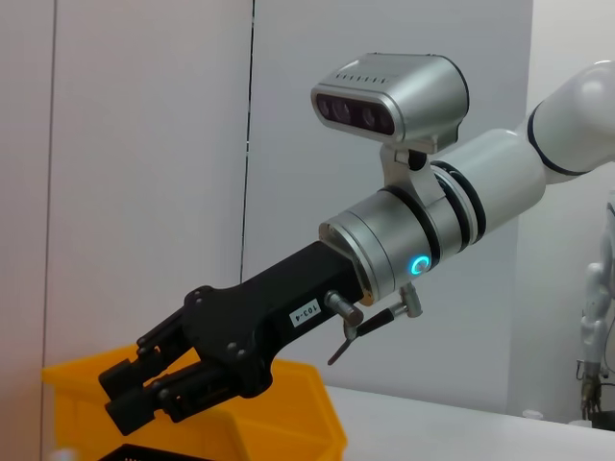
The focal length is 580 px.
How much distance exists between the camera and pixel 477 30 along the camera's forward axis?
2.595ft

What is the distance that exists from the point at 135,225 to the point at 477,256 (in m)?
0.449

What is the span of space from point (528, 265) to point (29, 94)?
2202 mm

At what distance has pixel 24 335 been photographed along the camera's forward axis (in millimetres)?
508

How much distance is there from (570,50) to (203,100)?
2038 mm

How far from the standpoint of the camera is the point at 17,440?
1.668 ft

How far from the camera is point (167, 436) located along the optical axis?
424mm

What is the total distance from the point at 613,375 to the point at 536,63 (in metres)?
1.234

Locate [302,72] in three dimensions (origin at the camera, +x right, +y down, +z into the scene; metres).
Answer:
(0.002, -0.236, 0.862)

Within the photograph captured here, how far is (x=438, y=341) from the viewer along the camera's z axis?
32.06 inches

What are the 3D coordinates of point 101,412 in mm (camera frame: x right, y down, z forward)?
(-152, 137, 450)

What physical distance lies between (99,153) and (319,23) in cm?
41.9

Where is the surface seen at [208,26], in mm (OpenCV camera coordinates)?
(-120, -266, 758)

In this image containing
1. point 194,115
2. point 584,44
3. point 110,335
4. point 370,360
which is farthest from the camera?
point 584,44

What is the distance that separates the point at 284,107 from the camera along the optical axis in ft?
2.863

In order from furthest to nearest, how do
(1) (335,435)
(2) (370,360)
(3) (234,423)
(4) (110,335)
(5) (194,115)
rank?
1. (2) (370,360)
2. (5) (194,115)
3. (4) (110,335)
4. (1) (335,435)
5. (3) (234,423)

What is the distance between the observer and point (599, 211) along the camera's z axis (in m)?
2.282

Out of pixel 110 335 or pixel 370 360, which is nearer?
pixel 110 335

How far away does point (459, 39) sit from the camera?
79.8cm

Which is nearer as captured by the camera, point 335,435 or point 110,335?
point 335,435

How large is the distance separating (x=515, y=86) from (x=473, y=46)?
7.9 cm

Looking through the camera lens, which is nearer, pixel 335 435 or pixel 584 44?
pixel 335 435

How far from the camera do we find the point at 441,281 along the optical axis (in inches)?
31.95
